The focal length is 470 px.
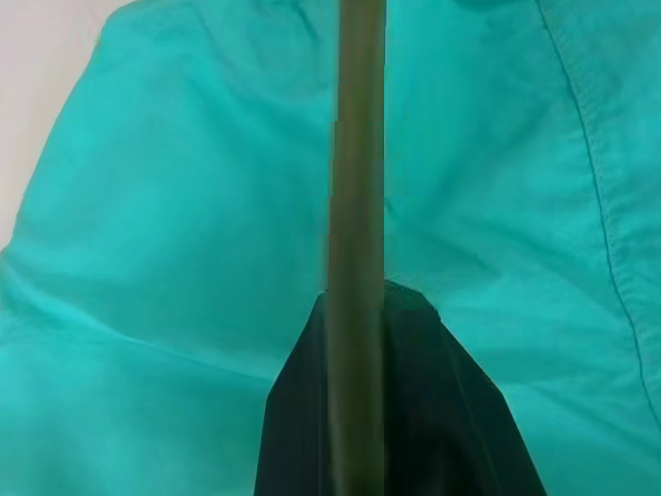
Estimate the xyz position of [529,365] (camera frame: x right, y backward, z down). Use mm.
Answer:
(53, -123, 32)

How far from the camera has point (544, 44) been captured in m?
0.142

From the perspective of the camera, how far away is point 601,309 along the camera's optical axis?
12.3 centimetres

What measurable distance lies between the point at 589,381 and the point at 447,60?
10.4 cm

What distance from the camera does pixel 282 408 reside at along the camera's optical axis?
0.065m

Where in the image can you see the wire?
[357,206]

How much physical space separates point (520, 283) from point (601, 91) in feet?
0.203

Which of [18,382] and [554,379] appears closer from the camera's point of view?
[554,379]

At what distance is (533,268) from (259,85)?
0.347 feet

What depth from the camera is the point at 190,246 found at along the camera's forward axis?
0.510 ft

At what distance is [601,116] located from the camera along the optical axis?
0.132m

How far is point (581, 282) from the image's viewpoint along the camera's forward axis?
12.5 cm

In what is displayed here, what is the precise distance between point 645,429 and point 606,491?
19 millimetres

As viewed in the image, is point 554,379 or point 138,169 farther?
point 138,169

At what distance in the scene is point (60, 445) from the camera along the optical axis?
5.91 inches

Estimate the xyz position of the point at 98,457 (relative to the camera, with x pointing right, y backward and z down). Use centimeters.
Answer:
(-7.5, -14.6, 6.8)

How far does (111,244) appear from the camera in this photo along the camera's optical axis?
15.9 centimetres
